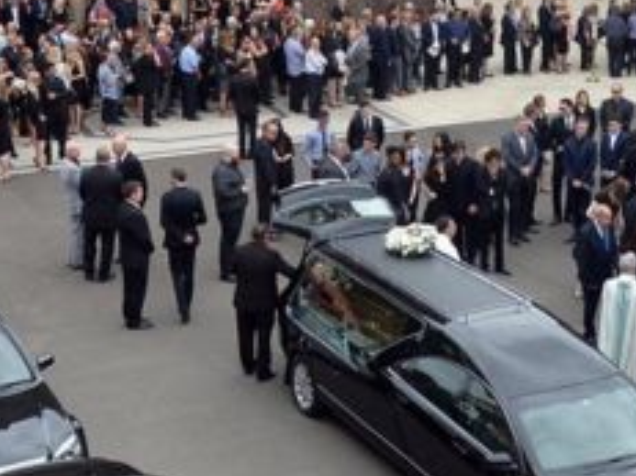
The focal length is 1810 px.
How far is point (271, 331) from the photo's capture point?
17693 millimetres

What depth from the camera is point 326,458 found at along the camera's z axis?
15.6 metres

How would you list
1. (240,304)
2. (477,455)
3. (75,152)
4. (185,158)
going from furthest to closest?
(185,158) → (75,152) → (240,304) → (477,455)

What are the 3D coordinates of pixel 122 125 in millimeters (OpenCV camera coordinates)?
(-3098, -1801, 29156)

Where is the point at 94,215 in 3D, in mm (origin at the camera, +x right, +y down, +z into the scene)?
(-2506, -253, 20748)

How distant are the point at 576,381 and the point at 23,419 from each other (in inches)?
171

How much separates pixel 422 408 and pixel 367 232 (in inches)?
126

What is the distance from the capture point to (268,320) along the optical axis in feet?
57.2

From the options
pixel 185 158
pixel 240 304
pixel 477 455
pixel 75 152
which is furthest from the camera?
pixel 185 158

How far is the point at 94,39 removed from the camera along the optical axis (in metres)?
29.8

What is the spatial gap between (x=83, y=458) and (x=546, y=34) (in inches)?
822

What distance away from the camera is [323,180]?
21.3 meters

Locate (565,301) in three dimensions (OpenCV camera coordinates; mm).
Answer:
(2768, 712, 20155)

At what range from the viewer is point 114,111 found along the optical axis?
1125 inches

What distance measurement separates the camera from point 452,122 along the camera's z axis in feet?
95.9

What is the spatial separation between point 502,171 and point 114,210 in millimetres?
4441

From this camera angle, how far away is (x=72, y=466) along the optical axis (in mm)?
12570

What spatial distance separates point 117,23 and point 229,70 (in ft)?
13.9

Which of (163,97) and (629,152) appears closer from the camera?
(629,152)

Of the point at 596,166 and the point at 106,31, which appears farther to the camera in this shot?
the point at 106,31

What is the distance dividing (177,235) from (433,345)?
18.1ft

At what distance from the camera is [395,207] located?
21.2 m

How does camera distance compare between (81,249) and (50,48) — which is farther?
(50,48)
